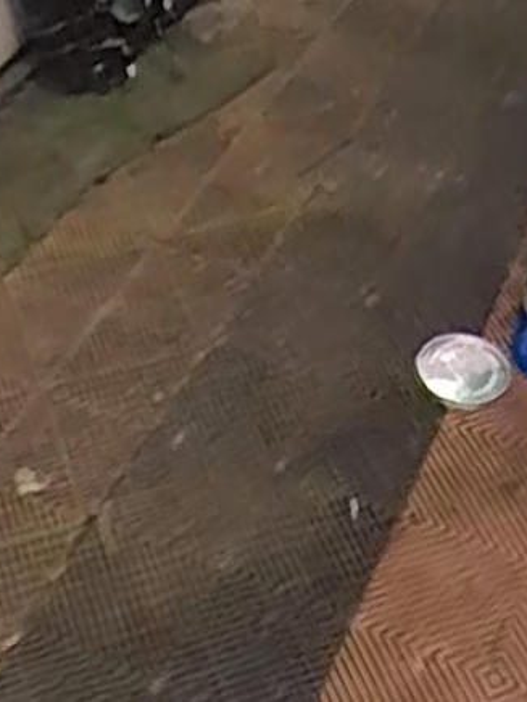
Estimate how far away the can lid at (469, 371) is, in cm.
192.6
